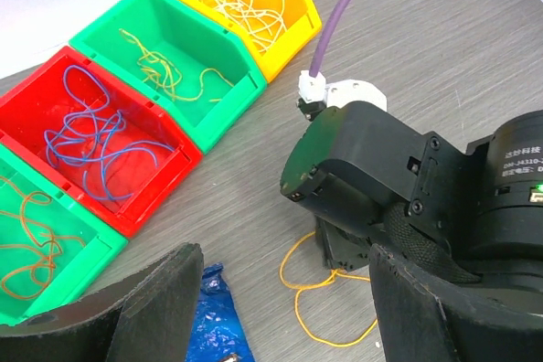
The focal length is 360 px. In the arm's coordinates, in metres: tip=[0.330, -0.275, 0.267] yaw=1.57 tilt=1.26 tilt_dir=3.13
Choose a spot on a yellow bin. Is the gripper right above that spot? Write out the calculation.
Yellow bin: pixel (275, 20)
Going straight down, the gripper lands at: (276, 314)
Gap right in the picture ~ -0.007 m
Gap up in the picture ~ 0.380 m
Picture right, in the arm's axes = (cos(yaw), sin(yaw)) = (cos(1.57), sin(1.57)) = (0.001, 1.000)
Picture up, in the arm's axes = (-sin(yaw), cos(yaw)) = (-1.000, 0.001)
Move = gap right * picture right + gap up * picture up = -0.007 * (0.001, 1.000) + 0.380 * (-1.000, 0.001) = (-0.380, -0.007) m
Target = tip + move = (0.330, -0.275) + (-0.380, -0.007) = (-0.050, -0.282) m
Distance to move = sqrt((-0.380)**2 + (-0.007)**2) = 0.380 m
Lined up (within 0.02 m)? 0.380 >= 0.02, so no
